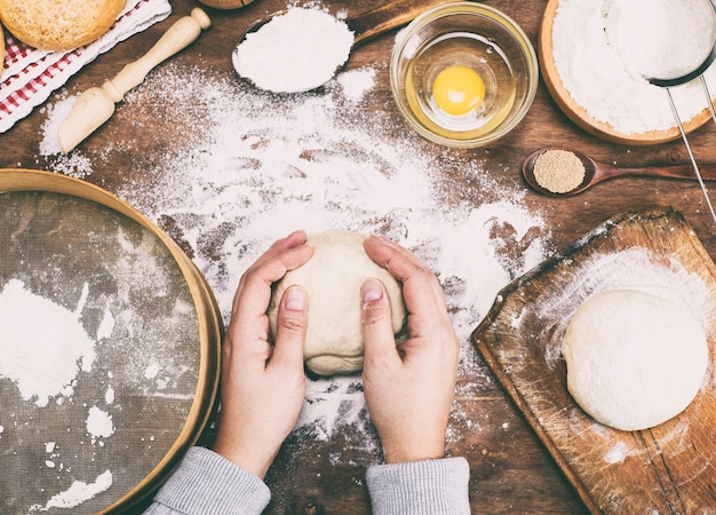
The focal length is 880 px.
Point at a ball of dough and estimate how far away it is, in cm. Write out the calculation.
Position in the image: (634, 358)
Endpoints: (564, 337), (702, 380)
Apparent size = √((702 − 564)² + (380 − 337)²) = 145 px
True size ≈ 12.3 cm
Depth = focal length × true size / apparent size = 880 × 12.3 / 145 = 74.6 cm
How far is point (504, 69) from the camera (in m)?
0.816
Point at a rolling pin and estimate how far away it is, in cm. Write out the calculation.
Position in the image: (126, 80)
Endpoints: (60, 140), (205, 13)
Apparent size = √((205 − 60)² + (140 − 13)²) = 193 px
True size ≈ 17.5 cm
Depth = focal length × true size / apparent size = 880 × 17.5 / 193 = 79.8 cm
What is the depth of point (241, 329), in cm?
73.5
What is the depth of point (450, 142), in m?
0.784
